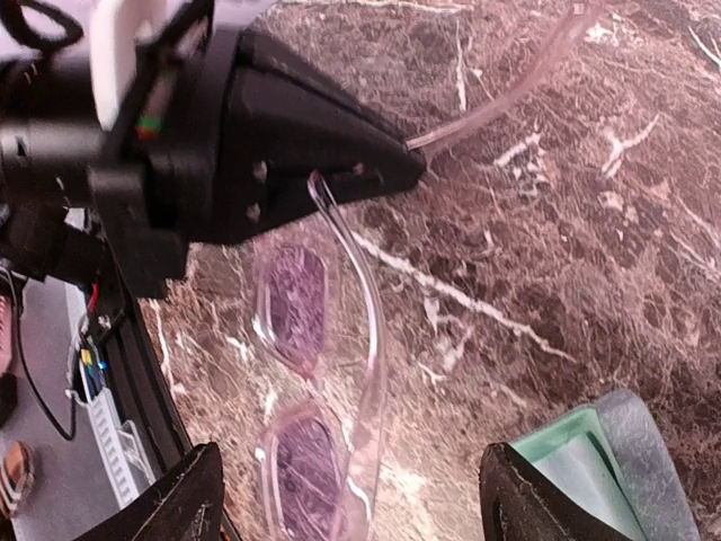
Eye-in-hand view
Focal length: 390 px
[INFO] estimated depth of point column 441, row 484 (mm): 186
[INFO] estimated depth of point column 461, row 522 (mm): 173
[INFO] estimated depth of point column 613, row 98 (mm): 209
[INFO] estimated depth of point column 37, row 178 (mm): 89
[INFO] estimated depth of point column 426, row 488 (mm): 188
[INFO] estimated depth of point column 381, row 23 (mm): 330
